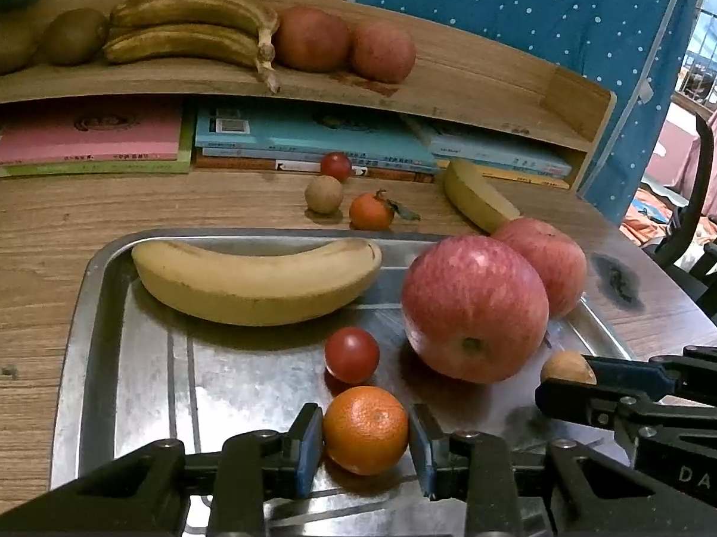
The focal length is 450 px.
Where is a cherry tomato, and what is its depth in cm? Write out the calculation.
Position in the image: (352, 353)
Edge pixels: (325, 356), (379, 356)
Size in the image = 379 - 325 = 54 px
Actual size: about 2.3 cm
Depth = focal length * actual size / size in the image = 450 * 2.3 / 54 = 19.2 cm
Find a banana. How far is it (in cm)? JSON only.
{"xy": [229, 289], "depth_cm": 18.7}
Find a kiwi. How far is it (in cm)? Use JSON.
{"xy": [77, 33], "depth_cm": 25.0}
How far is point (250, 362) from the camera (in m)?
0.192
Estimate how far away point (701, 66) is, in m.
1.832
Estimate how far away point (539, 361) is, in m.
0.239
